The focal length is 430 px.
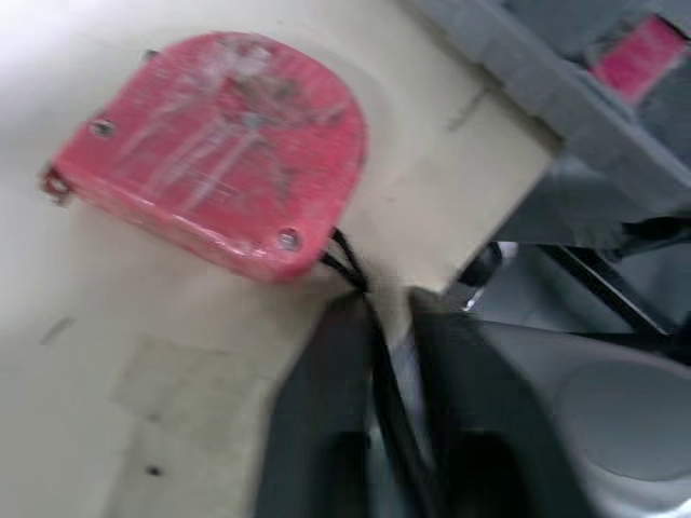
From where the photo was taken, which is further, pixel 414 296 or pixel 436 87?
pixel 436 87

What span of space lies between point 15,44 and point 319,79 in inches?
2.93

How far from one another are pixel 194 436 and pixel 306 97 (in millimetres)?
79

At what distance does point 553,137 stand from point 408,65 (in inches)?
2.07

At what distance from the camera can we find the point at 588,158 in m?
0.123

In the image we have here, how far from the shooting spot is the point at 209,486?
3.37 inches

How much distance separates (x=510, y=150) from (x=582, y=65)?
3.9 centimetres

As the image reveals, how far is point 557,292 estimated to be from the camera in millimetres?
842

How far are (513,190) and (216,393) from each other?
0.100 m

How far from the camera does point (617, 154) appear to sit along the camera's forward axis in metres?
0.117

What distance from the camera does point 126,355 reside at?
8.9 centimetres

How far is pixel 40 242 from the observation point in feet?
0.297

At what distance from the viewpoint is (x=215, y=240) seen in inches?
3.25

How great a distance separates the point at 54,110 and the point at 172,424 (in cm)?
7.7

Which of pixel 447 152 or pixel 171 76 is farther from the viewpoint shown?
pixel 447 152

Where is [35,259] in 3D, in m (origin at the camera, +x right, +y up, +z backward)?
(-0.067, 0.000, -0.090)

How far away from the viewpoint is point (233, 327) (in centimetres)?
9.6

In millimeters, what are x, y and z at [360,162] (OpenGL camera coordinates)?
(3, 22, -97)

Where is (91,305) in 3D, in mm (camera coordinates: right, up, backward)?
(-55, -10, -90)

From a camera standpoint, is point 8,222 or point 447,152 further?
point 447,152

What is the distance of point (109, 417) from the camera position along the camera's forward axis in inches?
3.35
